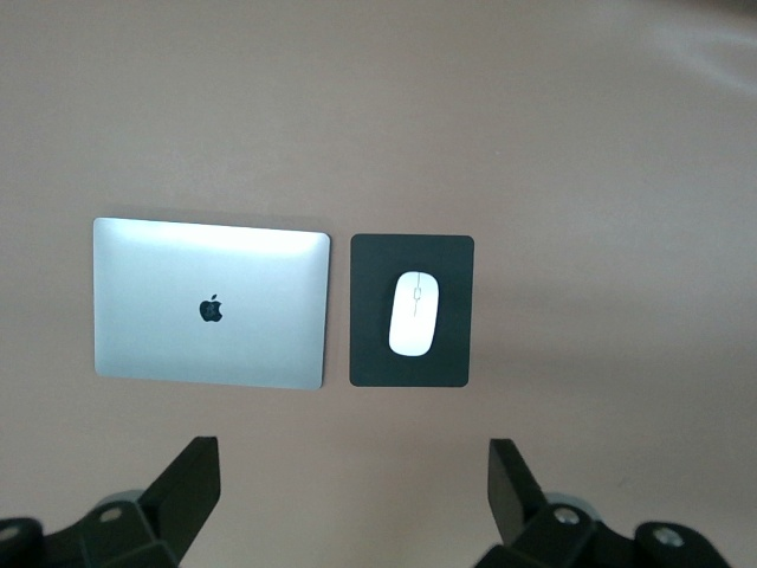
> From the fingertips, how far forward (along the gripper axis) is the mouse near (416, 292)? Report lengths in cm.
43.3 cm
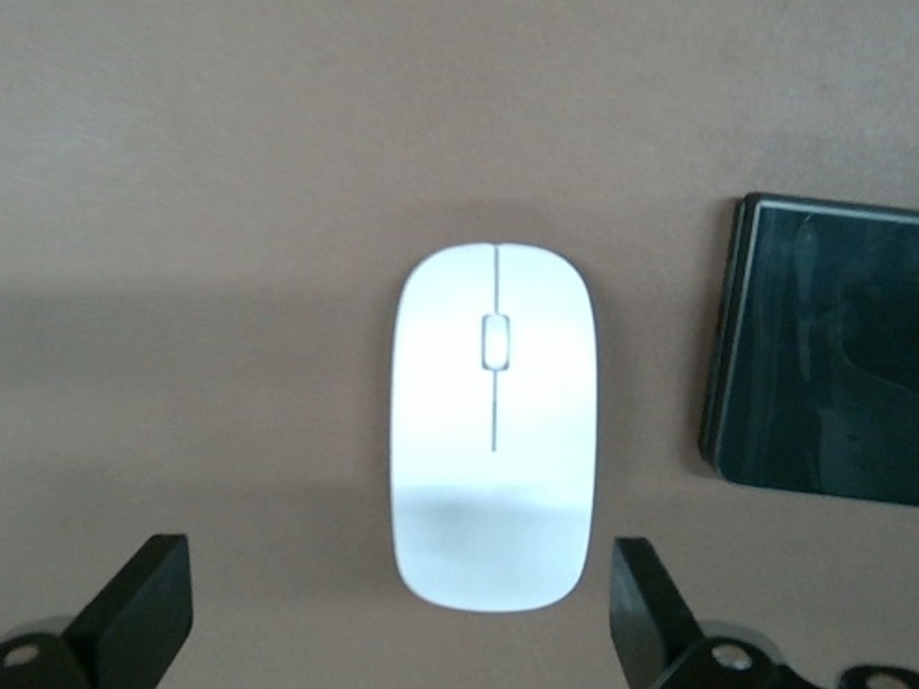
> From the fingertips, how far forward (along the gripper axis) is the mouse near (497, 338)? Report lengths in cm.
3.8 cm
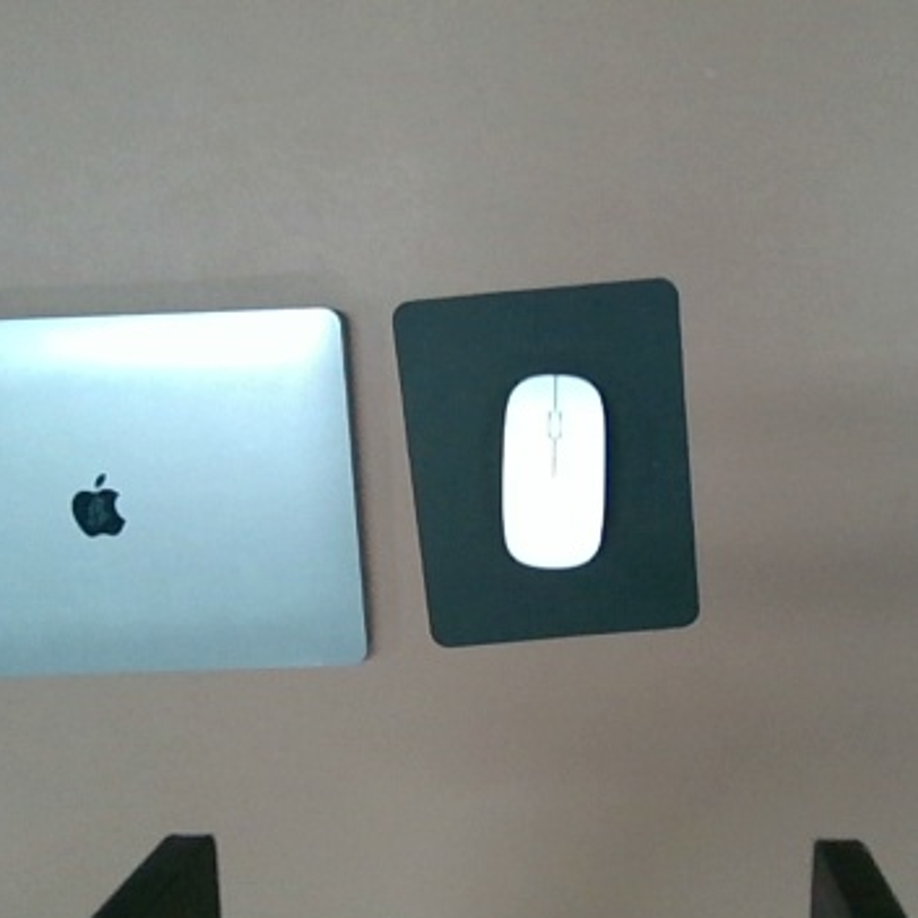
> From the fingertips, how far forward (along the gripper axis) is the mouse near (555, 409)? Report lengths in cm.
41.2 cm
